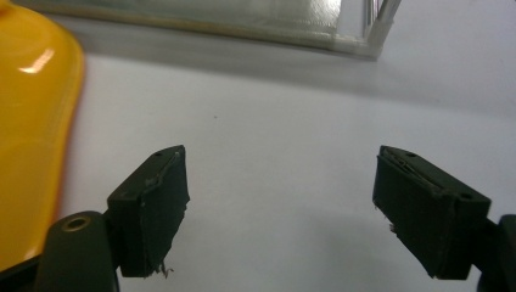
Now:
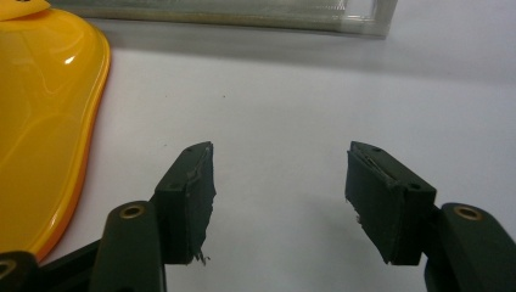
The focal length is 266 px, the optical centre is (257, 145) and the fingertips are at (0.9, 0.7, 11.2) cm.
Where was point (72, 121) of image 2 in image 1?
[42, 140]
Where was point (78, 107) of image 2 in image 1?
[49, 124]
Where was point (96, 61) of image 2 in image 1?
[67, 67]
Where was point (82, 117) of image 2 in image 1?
[52, 137]
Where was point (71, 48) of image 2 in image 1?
[38, 52]
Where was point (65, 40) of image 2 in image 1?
[30, 44]
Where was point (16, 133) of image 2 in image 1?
out of view
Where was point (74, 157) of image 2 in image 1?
[48, 185]
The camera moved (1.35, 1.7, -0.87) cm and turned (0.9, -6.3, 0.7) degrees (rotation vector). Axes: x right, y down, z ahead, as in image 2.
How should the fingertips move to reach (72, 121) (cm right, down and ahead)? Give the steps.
Match in image 1: (42, 140)
Lens distortion: small
Without the rotation = (42, 140) rotated by (-0.9, 6.3, -0.7) degrees = (87, 147)
Disparity in y = 147 - 121 = 26 px
Pixels from centre = 147 - 145 = 2 px
Depth = (focal length · move down - pixels from centre · move ahead) / disparity = (266 · 1.7 - 2 · (-0.87)) / 26 = (452.2 - (-1.74)) / 26 = 453.94 / 26 = 17.5 cm
Right of the camera = (x - centre x) · depth / focal length = (72 - 257) · 17.5 / 266 = -12.2 cm
Down from the camera = (y - centre y) · depth / focal length = (121 - 145) · 17.5 / 266 = -1.6 cm
Offset = (right, down, depth) - fingertips = (-12.2, -1.6, 17.5) - (0.9, 0.7, 11.2) = (-13.1, -2.3, 6.3) cm
If I closed now, would that point be between the fingertips? no
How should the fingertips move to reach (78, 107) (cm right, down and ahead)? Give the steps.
Match in image 1: (49, 124)
Lens distortion: small
Without the rotation = (49, 124) rotated by (-0.9, 6.3, -0.7) degrees = (93, 132)
Disparity in y = 132 - 107 = 25 px
Pixels from centre = 132 - 145 = -13 px
Depth = (focal length · move down - pixels from centre · move ahead) / disparity = (266 · 1.7 - (-13) · (-0.87)) / 25 = (452.2 - 11.31) / 25 = 440.89 / 25 = 17.6 cm
Right of the camera ≈ -12.0 cm
Down from the camera ≈ -2.5 cm
Offset = (right, down, depth) - fingertips = (-12.0, -2.5, 17.6) - (0.9, 0.7, 11.2) = (-12.9, -3.2, 6.4) cm
If I closed now, would that point be between the fingertips? no
